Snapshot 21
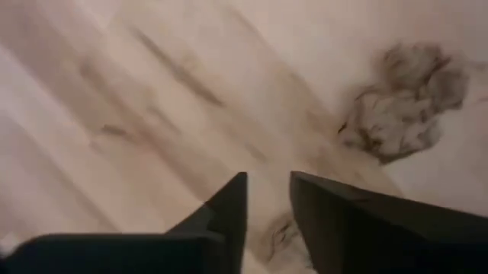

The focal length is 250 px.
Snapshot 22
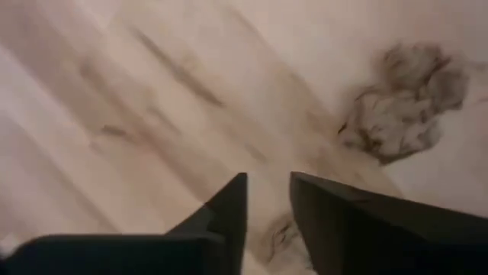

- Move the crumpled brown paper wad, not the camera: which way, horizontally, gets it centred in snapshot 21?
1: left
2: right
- 1
